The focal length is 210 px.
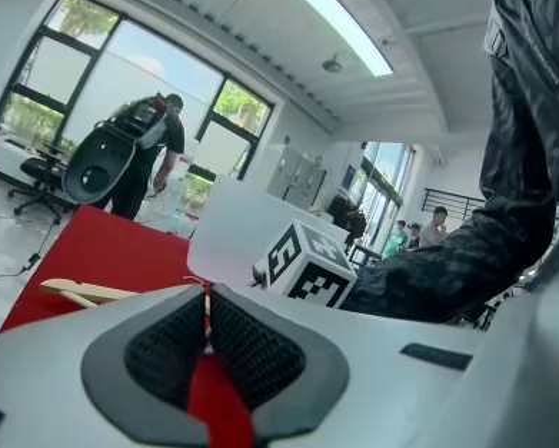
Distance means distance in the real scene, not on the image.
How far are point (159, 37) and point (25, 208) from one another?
2743 millimetres

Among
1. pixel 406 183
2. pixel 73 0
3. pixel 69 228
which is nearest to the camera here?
pixel 69 228

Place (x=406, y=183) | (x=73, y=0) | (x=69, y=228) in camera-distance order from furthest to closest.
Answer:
(x=406, y=183) > (x=73, y=0) > (x=69, y=228)

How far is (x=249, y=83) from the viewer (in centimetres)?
280.4

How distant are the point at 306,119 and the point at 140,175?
3058mm

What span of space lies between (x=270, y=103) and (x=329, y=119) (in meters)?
1.113

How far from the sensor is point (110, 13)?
1.343 meters

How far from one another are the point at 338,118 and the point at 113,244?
160.12 inches

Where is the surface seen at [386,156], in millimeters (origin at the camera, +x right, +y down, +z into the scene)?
(2738, -1539, 5299)

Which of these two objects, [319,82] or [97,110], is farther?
[319,82]

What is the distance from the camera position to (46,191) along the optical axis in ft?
4.316

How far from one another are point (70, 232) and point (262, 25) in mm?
2797

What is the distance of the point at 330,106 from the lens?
3360mm

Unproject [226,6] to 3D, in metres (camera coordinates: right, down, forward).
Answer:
(-0.410, -2.419, 1.631)

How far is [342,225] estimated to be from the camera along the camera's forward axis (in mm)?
3924

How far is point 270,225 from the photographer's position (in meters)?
0.494

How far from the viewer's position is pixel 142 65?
1.914 meters

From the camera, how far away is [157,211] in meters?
2.134

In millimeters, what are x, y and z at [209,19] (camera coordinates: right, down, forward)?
(-706, -2567, 1867)

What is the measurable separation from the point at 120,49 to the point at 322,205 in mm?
3996

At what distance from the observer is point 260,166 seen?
3077 mm

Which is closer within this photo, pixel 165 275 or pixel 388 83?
pixel 165 275

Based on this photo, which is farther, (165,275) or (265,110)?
(265,110)
